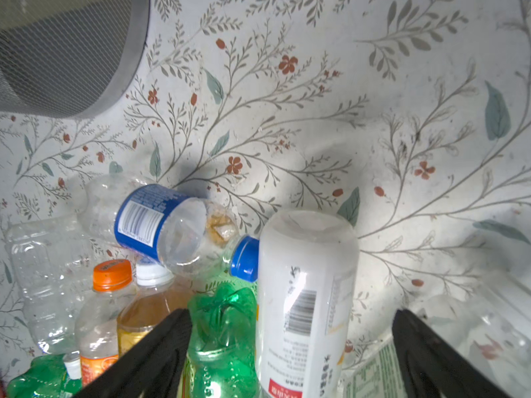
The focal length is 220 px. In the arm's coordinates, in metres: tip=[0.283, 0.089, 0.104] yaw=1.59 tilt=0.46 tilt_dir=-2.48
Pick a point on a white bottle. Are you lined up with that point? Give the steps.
White bottle: at (305, 296)
Going straight down, the gripper lands at: (311, 287)
Offset right in the picture ~ -0.003 m
Offset up in the picture ~ -0.006 m
Picture right, in the arm's axes = (cos(yaw), sin(yaw)) = (cos(1.59), sin(1.59)) = (-0.019, 1.000)
Picture up, in the arm's axes = (-sin(yaw), cos(yaw)) = (-1.000, -0.019)
Move = offset right * picture right + offset up * picture up = -0.003 * (-0.019, 1.000) + (-0.006) * (-1.000, -0.019) = (0.006, -0.003) m
New position = tip + move = (0.283, 0.089) + (0.006, -0.003) = (0.289, 0.086) m
Length of the move = sqrt(0.006**2 + (-0.003)**2) = 0.007 m
Lined up (within 0.02 m)? 0.007 < 0.02, so yes
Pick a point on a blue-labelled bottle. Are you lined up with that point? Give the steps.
Blue-labelled bottle: at (157, 224)
Going straight down, the gripper lands at: (311, 287)
Offset right in the picture ~ -0.120 m
Offset up in the picture ~ 0.021 m
Picture right, in the arm's axes = (cos(yaw), sin(yaw)) = (cos(1.59), sin(1.59)) = (-0.019, 1.000)
Picture up, in the arm's axes = (-sin(yaw), cos(yaw)) = (-1.000, -0.019)
Move = offset right * picture right + offset up * picture up = -0.120 * (-0.019, 1.000) + 0.021 * (-1.000, -0.019) = (-0.019, -0.120) m
New position = tip + move = (0.283, 0.089) + (-0.019, -0.120) = (0.264, -0.031) m
Length of the move = sqrt((-0.019)**2 + (-0.120)**2) = 0.121 m
Lined up (within 0.02 m)? 0.121 >= 0.02, so no
